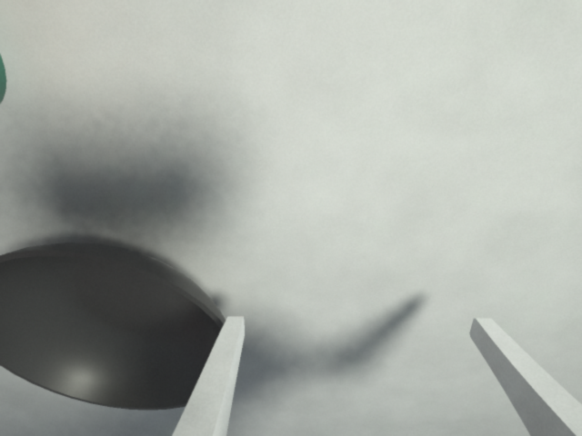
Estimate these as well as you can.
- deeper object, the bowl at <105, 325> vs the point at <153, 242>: the bowl at <105, 325>
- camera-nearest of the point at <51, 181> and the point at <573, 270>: the point at <51, 181>
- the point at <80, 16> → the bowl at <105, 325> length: 16.9 cm
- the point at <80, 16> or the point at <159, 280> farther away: the point at <159, 280>
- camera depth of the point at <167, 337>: 20.6 cm
